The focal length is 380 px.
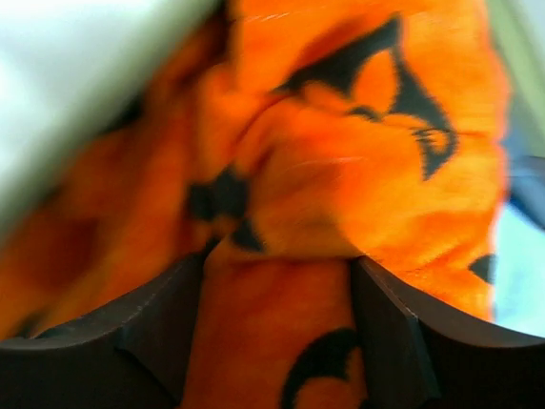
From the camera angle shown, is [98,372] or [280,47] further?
[280,47]

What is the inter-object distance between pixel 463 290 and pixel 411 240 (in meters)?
0.03

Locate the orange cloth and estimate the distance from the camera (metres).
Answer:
[351,145], 0.121 metres

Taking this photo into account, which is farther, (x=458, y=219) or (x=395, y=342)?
(x=458, y=219)

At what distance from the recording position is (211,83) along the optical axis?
12.3 cm

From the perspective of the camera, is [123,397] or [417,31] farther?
[417,31]

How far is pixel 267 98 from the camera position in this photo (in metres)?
0.12

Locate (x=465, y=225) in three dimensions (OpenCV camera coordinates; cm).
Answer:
(6.8, 0.7, 13.0)

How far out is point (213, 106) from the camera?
12.2 centimetres

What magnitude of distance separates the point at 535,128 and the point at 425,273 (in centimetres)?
13.1

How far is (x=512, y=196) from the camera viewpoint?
241 mm

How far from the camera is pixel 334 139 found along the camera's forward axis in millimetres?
121

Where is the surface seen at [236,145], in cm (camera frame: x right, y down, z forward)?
(-1.2, -2.0, 12.6)

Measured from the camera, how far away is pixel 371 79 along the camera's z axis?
12.7cm

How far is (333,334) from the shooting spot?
0.12 meters

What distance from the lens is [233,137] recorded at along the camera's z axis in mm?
125

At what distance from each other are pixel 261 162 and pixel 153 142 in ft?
0.13

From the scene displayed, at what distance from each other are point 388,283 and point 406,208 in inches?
1.16
